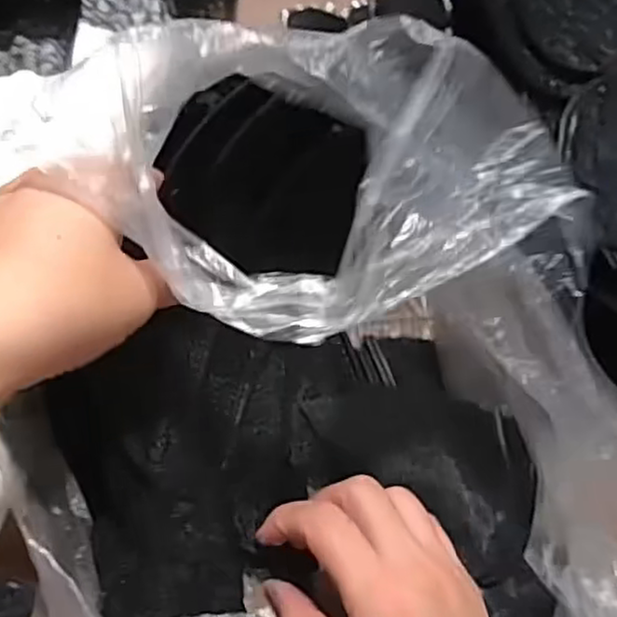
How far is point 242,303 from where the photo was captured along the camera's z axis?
247 mm

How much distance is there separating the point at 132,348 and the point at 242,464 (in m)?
0.089

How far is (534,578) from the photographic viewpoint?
1.187 feet

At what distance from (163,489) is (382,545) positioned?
9.7cm

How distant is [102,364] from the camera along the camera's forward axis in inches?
10.87

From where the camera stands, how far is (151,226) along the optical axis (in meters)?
0.232

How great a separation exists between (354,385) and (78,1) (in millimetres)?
275

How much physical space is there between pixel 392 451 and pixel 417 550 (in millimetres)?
72

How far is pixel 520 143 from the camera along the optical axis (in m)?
0.263

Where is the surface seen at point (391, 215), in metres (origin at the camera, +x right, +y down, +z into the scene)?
(0.025, -0.029, 0.247)

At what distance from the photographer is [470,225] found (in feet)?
0.863

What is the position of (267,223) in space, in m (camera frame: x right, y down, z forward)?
(-0.020, -0.035, 0.313)

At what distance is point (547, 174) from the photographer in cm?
27.0

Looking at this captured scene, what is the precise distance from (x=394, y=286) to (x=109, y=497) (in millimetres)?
139

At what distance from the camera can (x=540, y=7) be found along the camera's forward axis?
361 millimetres

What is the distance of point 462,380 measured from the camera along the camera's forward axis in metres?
0.379

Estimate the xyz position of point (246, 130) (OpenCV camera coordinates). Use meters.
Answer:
(-0.027, -0.069, 0.290)
